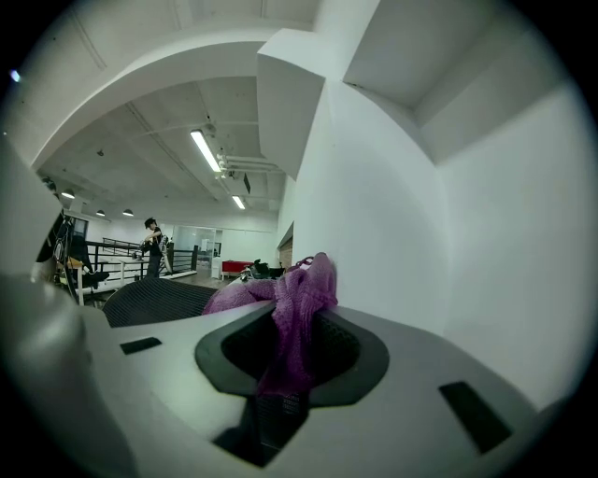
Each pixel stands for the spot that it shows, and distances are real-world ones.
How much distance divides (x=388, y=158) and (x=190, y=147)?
373.1 cm

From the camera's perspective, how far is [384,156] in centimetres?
16.1

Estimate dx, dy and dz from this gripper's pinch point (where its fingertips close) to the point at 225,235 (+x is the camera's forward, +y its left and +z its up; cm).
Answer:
(461.3, 251.9, -4.5)

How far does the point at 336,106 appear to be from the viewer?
0.17 meters

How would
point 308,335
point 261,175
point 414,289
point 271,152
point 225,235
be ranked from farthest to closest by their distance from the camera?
1. point 225,235
2. point 261,175
3. point 271,152
4. point 414,289
5. point 308,335

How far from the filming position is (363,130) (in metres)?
0.16

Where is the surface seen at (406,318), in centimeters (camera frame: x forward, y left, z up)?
(11.9, -12.2, -9.6)

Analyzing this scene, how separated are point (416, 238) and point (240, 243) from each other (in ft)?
16.94

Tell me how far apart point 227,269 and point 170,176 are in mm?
3649

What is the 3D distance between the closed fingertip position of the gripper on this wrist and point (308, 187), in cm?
28.0

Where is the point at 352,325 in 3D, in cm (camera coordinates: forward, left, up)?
(6.7, -3.1, -5.1)

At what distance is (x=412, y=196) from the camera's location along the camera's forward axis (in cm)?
15.3

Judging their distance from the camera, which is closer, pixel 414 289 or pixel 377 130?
pixel 414 289

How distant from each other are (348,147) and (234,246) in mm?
5187

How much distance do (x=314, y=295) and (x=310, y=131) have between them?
0.39 meters

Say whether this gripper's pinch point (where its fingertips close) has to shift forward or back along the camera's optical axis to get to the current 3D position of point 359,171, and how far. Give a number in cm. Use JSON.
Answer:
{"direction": "forward", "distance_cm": 4.4}

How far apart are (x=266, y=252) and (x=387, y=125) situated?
5.02m

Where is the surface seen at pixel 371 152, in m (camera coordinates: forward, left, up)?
(0.158, -0.098, 0.106)

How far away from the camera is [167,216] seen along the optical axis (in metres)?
3.97

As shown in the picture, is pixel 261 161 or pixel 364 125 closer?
pixel 364 125

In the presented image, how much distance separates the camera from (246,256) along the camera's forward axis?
15.902ft

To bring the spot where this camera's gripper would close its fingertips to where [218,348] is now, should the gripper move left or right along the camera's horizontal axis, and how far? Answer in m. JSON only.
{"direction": "left", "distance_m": 0.026}

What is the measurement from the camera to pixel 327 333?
7.7 cm

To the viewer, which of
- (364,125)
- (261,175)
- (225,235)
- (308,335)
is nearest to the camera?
(308,335)

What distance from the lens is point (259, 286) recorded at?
0.331ft

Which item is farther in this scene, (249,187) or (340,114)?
(249,187)

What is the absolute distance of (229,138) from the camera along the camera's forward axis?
2.28 m
